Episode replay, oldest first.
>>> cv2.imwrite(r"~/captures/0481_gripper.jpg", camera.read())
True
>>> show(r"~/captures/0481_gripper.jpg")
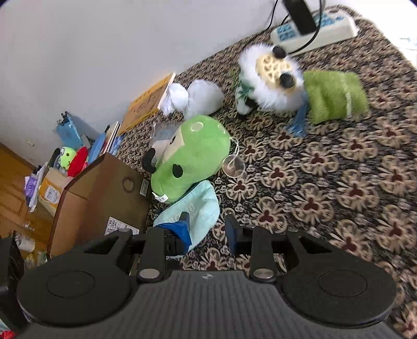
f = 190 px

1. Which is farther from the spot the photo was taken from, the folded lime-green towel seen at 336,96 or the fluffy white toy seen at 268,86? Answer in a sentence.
The fluffy white toy is further away.
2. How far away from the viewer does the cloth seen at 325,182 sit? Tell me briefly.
About 16.9 cm from the camera.
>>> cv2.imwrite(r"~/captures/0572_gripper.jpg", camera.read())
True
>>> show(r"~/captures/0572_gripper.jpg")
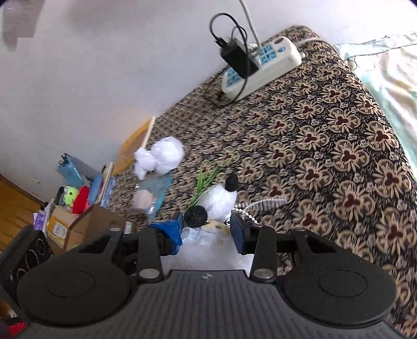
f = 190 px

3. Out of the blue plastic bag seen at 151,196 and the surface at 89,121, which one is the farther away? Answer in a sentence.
I'd go with the surface at 89,121.
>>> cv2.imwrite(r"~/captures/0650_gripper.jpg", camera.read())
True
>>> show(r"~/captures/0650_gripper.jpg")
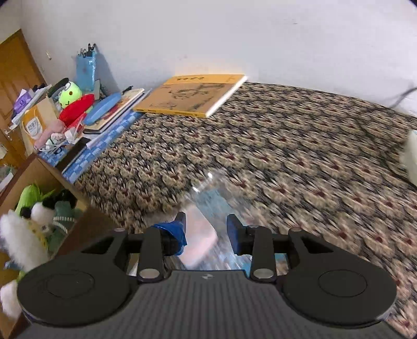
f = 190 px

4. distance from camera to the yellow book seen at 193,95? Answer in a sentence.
The yellow book seen at 193,95 sits about 42.2 cm away.
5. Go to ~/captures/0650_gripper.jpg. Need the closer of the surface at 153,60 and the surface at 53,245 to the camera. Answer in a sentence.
Pretty sure it's the surface at 53,245.
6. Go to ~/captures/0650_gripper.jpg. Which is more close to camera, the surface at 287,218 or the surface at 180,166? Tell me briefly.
Looks like the surface at 287,218.
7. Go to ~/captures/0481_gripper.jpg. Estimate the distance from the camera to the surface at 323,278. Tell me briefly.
Depth: 4.7 cm.
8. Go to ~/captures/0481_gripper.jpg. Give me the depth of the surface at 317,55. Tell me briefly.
Looks like 25.0 cm.
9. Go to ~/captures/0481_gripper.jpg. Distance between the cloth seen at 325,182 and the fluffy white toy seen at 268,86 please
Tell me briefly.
12.8 cm or so.
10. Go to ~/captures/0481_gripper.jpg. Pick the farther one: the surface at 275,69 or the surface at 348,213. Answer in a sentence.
That would be the surface at 275,69.
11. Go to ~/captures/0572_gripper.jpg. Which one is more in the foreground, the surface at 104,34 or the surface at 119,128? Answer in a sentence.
The surface at 104,34 is nearer.
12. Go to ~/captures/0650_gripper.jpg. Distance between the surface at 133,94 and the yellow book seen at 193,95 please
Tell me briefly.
~27.0 cm
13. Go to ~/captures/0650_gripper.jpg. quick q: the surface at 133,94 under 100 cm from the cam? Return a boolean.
True
